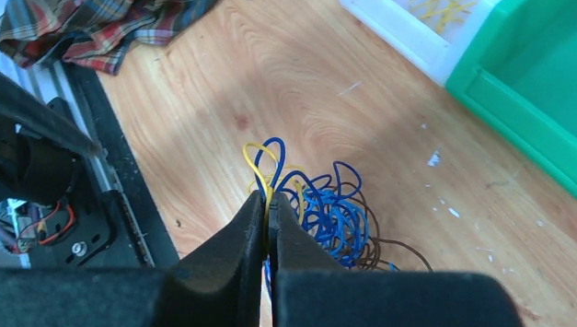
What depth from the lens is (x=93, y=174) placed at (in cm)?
41.5

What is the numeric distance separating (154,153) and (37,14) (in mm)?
240

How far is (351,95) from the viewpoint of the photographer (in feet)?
1.119

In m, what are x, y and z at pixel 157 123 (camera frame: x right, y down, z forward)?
(-0.135, -0.041, 0.407)

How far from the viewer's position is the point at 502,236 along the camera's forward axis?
27.5cm

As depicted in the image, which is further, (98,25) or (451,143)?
(98,25)

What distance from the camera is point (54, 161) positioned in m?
0.385

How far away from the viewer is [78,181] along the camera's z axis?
41.1 cm

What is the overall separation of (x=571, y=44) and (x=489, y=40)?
9.2 centimetres

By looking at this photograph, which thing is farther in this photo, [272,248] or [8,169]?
[8,169]

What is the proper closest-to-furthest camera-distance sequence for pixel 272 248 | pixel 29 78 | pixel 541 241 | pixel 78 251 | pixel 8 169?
pixel 272 248, pixel 541 241, pixel 8 169, pixel 78 251, pixel 29 78

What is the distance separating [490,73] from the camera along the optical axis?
284 millimetres

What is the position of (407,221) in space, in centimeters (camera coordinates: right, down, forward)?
(8.9, 4.3, 29.9)

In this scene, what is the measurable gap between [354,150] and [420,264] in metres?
0.101

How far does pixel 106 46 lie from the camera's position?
0.438 metres

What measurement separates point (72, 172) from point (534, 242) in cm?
41.5

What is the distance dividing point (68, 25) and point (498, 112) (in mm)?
437

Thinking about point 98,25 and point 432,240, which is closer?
point 432,240

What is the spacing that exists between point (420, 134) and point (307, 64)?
12.1 centimetres

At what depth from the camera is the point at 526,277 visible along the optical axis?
26.4cm

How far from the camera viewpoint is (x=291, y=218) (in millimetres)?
114

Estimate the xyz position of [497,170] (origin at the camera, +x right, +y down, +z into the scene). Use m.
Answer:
(0.151, 0.005, 0.286)

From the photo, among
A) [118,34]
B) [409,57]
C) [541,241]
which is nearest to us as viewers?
[541,241]
